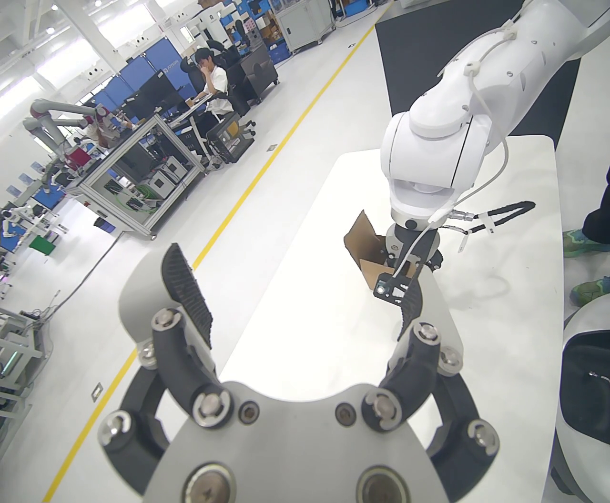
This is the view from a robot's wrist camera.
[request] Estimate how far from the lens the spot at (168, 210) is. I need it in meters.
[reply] Around 3.087 m.
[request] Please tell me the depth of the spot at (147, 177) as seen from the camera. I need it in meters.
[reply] 2.818 m.
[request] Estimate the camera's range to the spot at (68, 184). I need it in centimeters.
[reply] 258.3 cm, roughly.
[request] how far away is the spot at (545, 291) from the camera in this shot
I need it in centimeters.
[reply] 35.5 cm.
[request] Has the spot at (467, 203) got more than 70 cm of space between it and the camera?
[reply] No.
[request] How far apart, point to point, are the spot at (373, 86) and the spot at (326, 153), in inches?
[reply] My estimate is 48.2 in.
